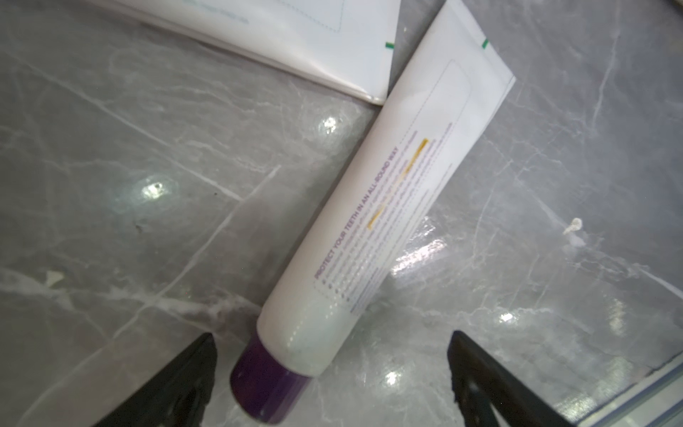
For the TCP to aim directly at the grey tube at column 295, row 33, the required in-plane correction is 1cm left and 10cm up.
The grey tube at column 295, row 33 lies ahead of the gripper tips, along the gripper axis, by 4cm.
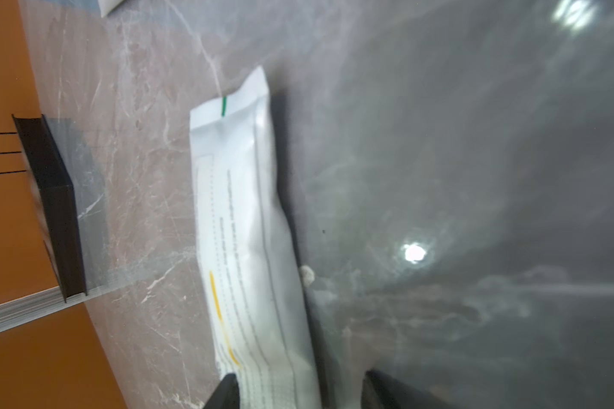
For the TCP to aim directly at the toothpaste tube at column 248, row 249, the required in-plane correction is 2cm left and 4cm up.
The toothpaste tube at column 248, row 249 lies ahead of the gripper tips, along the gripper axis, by 2cm.
